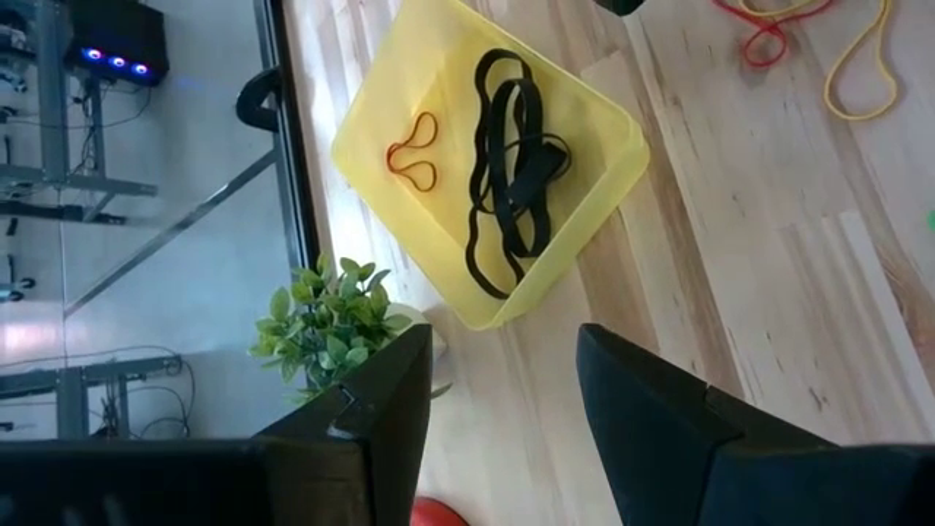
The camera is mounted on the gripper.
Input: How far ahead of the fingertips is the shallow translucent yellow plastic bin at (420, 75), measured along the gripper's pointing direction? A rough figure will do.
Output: 40 centimetres
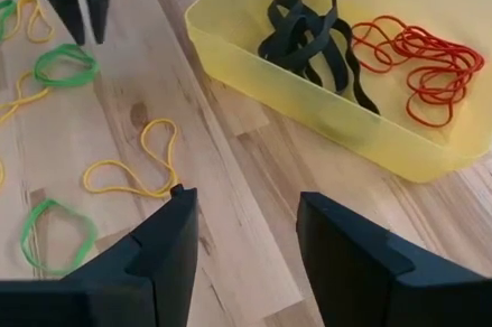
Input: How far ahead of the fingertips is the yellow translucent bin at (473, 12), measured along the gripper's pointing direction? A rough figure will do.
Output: 28 centimetres
